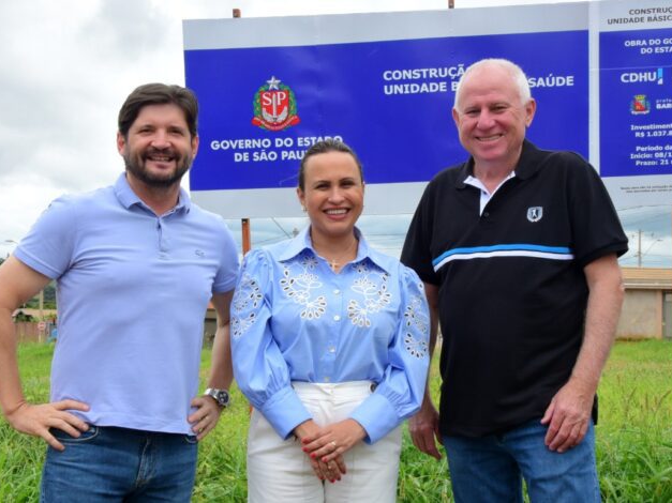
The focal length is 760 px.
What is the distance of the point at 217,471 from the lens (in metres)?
4.92

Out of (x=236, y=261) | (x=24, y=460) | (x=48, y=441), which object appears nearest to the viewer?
(x=48, y=441)

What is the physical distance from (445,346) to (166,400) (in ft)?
3.64

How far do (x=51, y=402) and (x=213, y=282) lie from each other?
0.74 metres

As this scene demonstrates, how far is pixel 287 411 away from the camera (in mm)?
2556

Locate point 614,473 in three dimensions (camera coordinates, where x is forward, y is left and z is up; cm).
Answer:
(449, -165, -131)

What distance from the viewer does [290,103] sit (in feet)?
18.3

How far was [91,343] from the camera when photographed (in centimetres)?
260

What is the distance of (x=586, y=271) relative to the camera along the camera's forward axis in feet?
9.10

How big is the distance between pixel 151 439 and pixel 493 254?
1.40 meters

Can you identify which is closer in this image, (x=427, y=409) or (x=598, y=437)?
(x=427, y=409)

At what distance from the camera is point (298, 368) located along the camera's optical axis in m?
2.65

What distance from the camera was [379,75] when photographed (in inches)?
220

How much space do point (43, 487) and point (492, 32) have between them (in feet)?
14.4

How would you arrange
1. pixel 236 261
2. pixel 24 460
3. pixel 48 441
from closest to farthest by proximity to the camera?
pixel 48 441 < pixel 236 261 < pixel 24 460

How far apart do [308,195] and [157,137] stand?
1.89 ft

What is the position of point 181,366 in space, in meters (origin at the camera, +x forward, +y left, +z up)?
(2.69, 0.54, -0.41)

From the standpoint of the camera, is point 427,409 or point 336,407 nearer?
point 336,407

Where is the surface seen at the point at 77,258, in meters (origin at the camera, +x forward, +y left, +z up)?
(2.60, 0.88, -0.02)

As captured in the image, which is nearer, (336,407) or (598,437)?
(336,407)

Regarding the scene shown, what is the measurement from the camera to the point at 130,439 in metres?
2.60

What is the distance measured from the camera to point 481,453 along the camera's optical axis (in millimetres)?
2976

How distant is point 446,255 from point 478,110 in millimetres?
571
